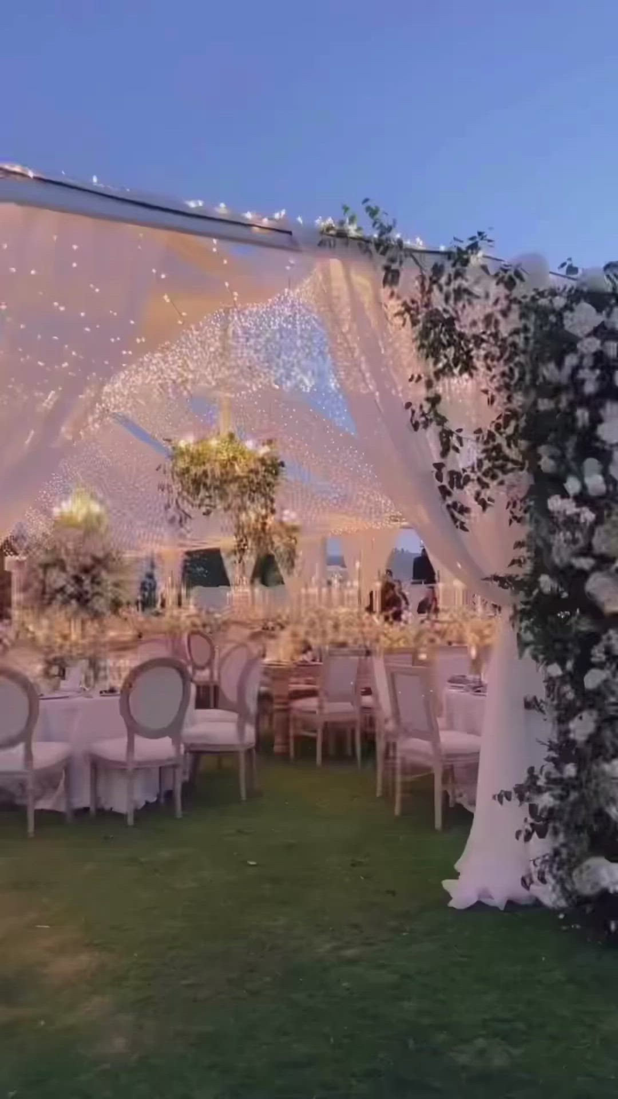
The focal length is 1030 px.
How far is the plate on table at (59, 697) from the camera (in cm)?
673.4
